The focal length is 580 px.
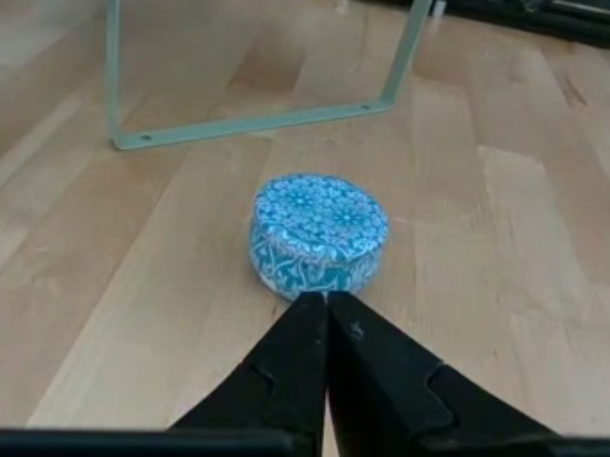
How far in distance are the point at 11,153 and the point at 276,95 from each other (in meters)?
0.194

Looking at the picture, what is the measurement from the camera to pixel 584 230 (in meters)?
0.364

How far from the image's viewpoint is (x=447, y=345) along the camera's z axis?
0.267m

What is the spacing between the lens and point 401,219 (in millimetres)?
336

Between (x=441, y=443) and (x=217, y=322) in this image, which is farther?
(x=217, y=322)

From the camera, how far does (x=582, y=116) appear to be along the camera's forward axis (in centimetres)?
50.1

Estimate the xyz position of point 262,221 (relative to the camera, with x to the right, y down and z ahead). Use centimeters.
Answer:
(-1.9, -0.3, 25.1)

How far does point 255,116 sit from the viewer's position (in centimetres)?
39.9

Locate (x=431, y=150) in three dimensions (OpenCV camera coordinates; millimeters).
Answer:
(87, -55, 408)

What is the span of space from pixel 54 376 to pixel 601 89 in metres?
0.544

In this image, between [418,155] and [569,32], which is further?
[569,32]

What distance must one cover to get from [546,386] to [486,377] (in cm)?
2.8

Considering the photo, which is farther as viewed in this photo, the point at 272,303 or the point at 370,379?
the point at 272,303

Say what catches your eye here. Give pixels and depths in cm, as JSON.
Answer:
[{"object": "blue holder", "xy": [315, 237], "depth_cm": 24.9}]

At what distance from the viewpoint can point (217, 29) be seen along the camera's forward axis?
0.512m

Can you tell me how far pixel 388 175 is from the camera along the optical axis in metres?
0.370

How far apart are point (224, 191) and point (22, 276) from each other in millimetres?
119

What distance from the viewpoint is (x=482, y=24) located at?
2.162ft
